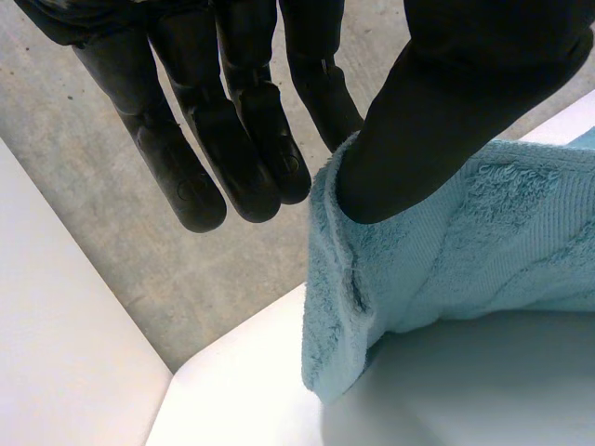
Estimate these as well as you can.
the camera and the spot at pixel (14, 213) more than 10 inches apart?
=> Yes.
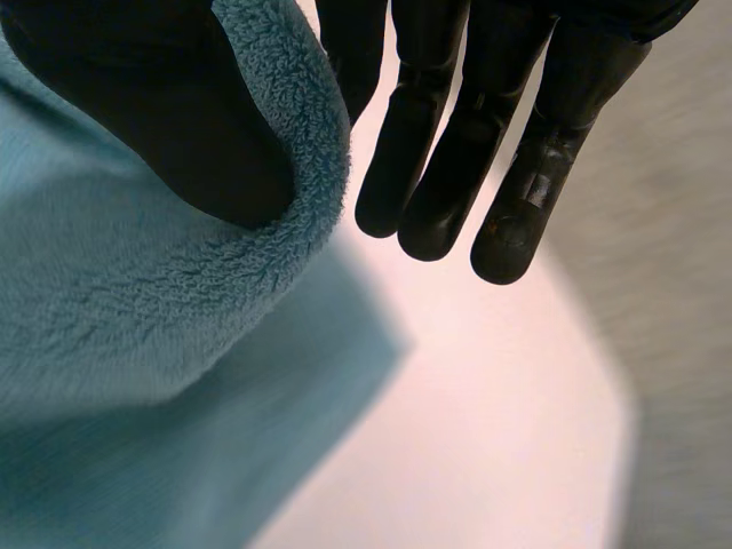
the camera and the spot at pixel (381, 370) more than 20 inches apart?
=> No.
